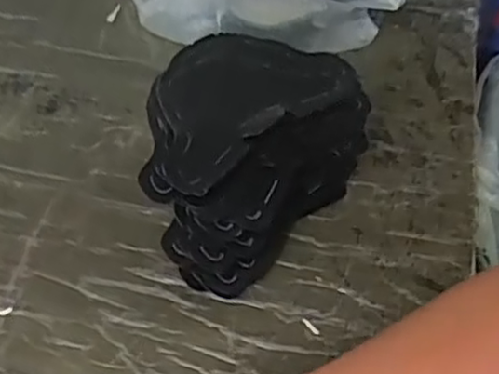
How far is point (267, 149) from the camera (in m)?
0.414
